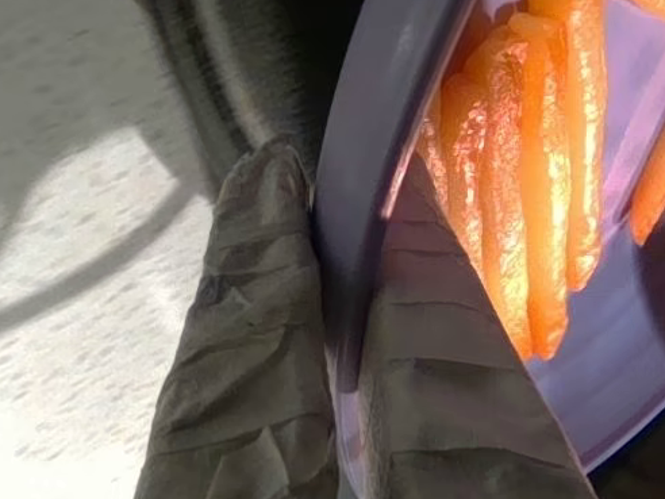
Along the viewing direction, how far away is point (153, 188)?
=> 23.1 centimetres
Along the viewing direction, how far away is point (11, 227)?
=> 20.5 centimetres
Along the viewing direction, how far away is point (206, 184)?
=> 24.3 centimetres
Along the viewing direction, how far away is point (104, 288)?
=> 23.5 centimetres
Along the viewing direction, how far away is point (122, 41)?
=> 20.3 centimetres
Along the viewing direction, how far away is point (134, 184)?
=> 22.6 centimetres
